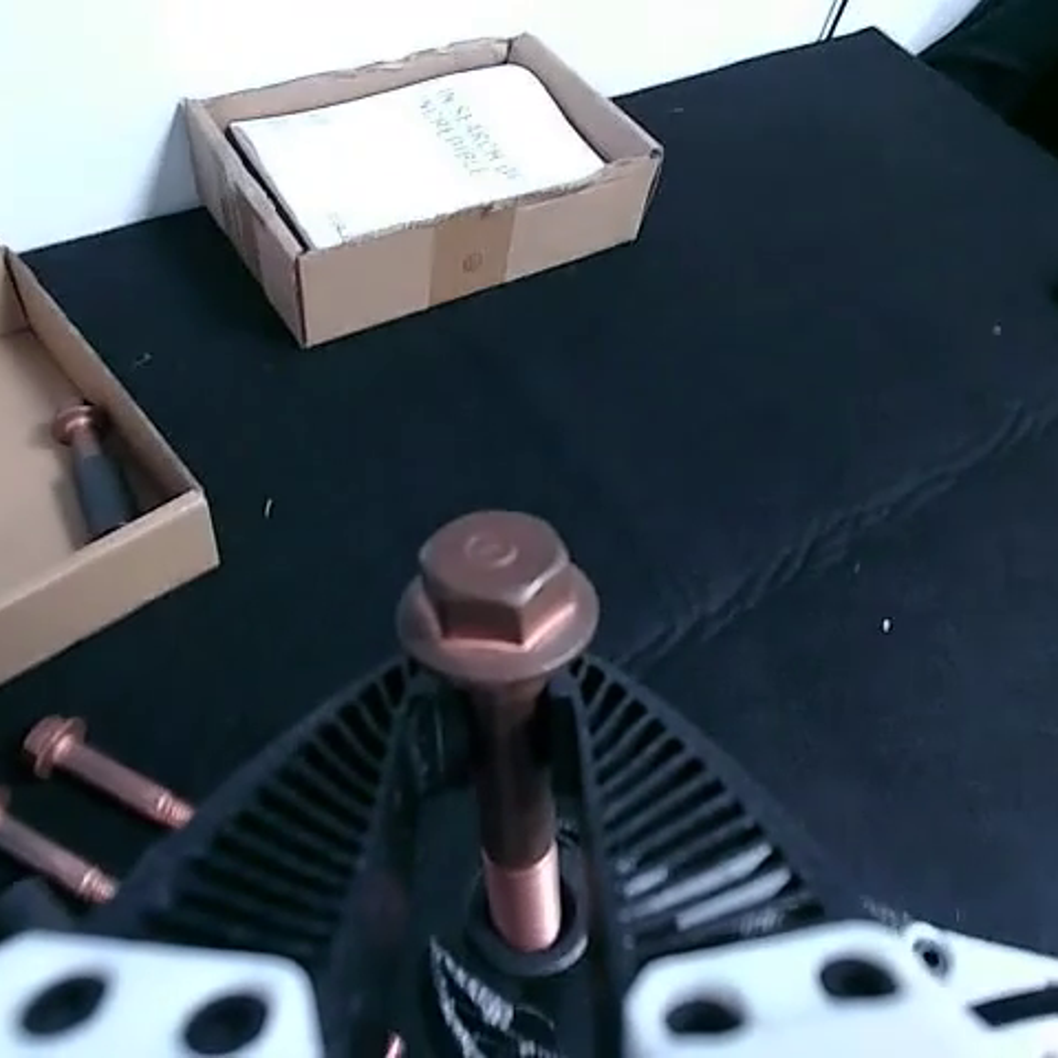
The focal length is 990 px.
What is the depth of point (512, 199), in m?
0.435
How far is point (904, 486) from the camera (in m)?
0.437
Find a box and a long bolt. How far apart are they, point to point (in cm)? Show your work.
Box: pixel (336, 292), depth ≈ 41.5 cm
Long bolt: pixel (56, 743), depth ≈ 30.9 cm
Gap across the image ≈ 17.6 cm
Depth gap = 41.5 − 30.9 = 10.6 cm
Total distance = √(gap across the image² + depth gap²) = √(17.6² + 10.6²) = 20.5 cm
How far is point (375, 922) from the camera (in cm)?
9.1
